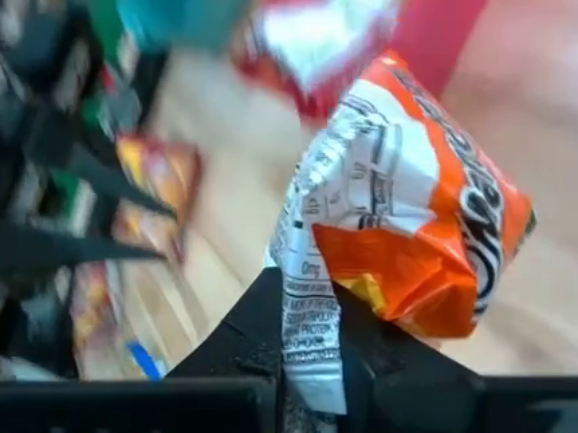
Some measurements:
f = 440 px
> Let me know the depth of pixel x=435, y=91. Measure in mm. Just the number.
264
> depth from camera for pixel x=337, y=199
Measure in mm. Just the number.
88
> How far does pixel x=358, y=357 lie from the point of view of this shot in mm? Just the number.
65
> What is the distance between pixel x=278, y=35 and pixel x=358, y=357, measured point to point in mm? Just the number.
223
